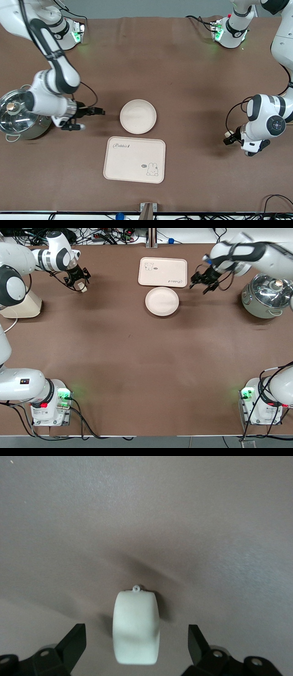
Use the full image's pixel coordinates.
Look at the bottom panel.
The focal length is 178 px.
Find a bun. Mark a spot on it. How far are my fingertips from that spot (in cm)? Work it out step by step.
Where the fingertips would meet: pixel (136, 635), depth ~ 16.4 cm
Bun: pixel (136, 626), depth ~ 13.3 cm
Forward = object depth - fingertip depth = 13.3 - 16.4 = -3.1 cm
Right of the fingertips ~ 0.2 cm
Down from the fingertips ~ -1.8 cm
Distance = sqrt(forward**2 + right**2 + down**2) = sqrt((-3.1)**2 + 0.2**2 + (-1.8)**2) = 3.6 cm
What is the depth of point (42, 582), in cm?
15.8
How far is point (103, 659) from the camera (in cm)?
17.9
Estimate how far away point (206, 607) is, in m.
0.16
